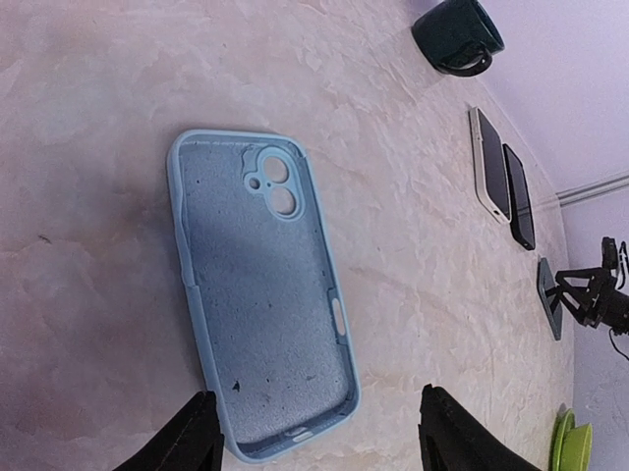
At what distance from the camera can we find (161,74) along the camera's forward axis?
151 mm

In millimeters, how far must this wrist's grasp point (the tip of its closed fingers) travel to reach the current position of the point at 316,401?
75

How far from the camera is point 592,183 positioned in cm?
69.8

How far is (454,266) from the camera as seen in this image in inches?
11.05

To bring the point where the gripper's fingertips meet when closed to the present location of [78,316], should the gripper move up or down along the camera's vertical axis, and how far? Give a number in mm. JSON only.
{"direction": "up", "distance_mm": 21}

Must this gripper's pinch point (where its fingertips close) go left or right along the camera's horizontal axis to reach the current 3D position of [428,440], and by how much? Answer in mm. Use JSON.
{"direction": "right", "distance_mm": 31}

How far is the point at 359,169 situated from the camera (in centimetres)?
22.8

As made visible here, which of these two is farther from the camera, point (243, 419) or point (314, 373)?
point (314, 373)

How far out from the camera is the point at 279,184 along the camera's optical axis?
0.182 metres

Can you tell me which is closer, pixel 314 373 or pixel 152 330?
pixel 152 330

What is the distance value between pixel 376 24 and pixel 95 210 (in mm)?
322

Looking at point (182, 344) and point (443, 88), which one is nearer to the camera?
point (182, 344)

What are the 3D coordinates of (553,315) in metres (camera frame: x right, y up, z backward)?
(0.383, -0.128, -0.459)

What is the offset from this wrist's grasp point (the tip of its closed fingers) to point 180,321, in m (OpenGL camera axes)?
(-0.057, 0.016, -0.039)

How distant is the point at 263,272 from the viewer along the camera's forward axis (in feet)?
0.536

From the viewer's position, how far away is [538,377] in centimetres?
38.4

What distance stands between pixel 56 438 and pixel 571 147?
0.895m

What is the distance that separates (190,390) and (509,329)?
1.120 ft

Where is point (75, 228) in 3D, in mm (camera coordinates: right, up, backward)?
(-94, 3, -113)

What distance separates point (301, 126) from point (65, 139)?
133mm

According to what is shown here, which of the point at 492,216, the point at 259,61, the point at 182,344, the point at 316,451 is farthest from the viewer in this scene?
the point at 492,216

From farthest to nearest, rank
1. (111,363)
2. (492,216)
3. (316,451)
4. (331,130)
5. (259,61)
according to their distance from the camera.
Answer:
(492,216) > (331,130) > (259,61) > (316,451) > (111,363)

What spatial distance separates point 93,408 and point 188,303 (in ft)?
0.195

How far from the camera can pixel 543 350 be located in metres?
0.413

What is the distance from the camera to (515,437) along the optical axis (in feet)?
1.022

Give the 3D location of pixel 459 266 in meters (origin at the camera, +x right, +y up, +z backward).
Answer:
(0.126, -0.027, -0.287)

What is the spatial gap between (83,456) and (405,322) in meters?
0.199
